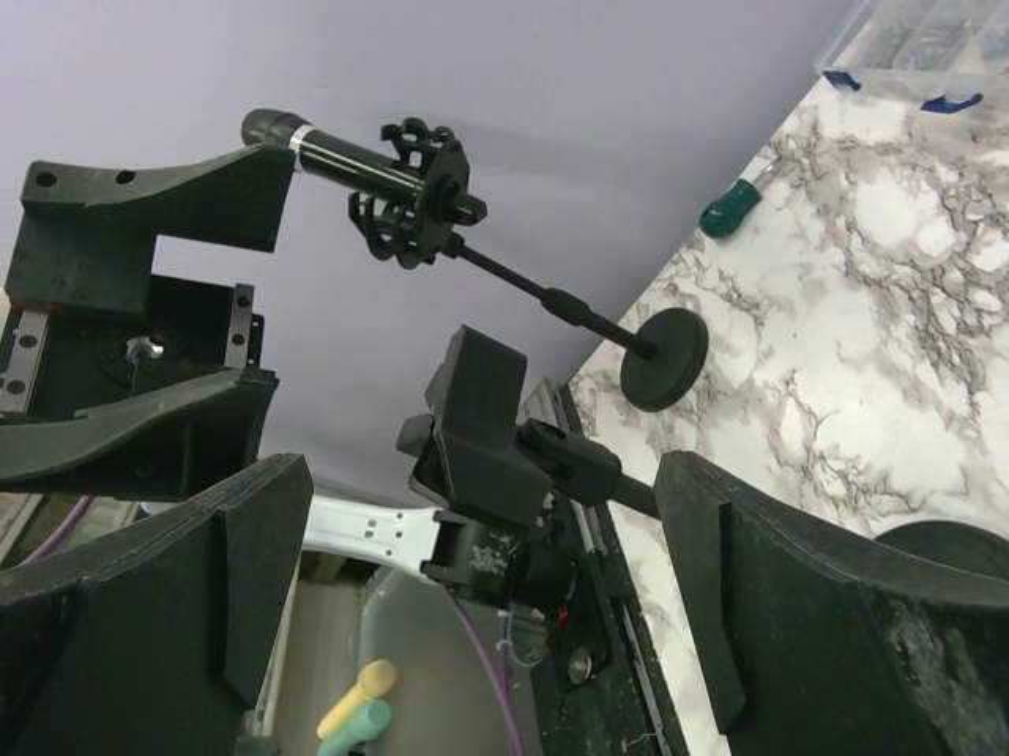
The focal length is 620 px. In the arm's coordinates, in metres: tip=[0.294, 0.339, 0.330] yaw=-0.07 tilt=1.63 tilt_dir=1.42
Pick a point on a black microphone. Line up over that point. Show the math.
Black microphone: pixel (327, 156)
Spot straight below the gripper: right of the image
Error right in the image ≈ -0.146 m
Error up in the image ≈ 0.366 m
Image right, in the arm's axes = (cos(yaw), sin(yaw)) = (cos(-0.07), sin(-0.07)) = (0.998, -0.070)
Image up, in the arm's axes = (-sin(yaw), cos(yaw)) = (0.070, 0.998)
Move = error right · image right + error up · image up = -0.146 · (0.998, -0.070) + 0.366 · (0.070, 0.998) = (-0.120, 0.375) m
Target = tip + move = (0.294, 0.339) + (-0.120, 0.375) = (0.174, 0.714) m
Length of the move = √((-0.120)² + 0.375²) = 0.394 m
Lined up before the move (within 0.02 m)? 0.394 ≥ 0.02, so no
